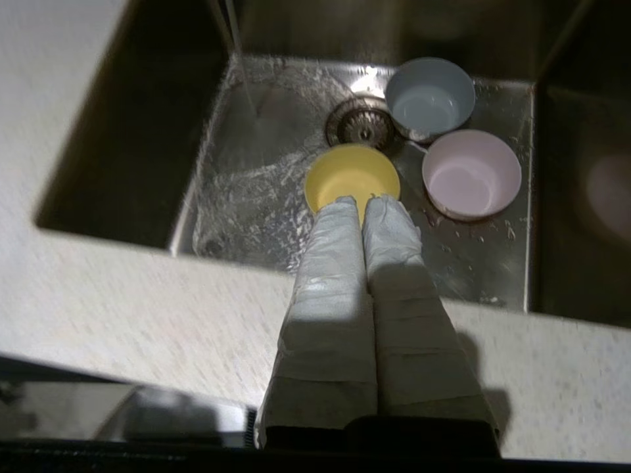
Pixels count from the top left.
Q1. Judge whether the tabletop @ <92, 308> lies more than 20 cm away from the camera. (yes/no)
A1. yes

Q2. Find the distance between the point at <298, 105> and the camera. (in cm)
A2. 63.2

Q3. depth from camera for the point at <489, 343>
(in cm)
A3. 29.2

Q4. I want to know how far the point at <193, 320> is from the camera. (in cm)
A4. 31.3

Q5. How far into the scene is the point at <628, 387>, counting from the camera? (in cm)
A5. 27.5

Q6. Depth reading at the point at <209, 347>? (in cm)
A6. 30.6

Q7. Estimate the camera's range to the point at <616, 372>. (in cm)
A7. 27.8

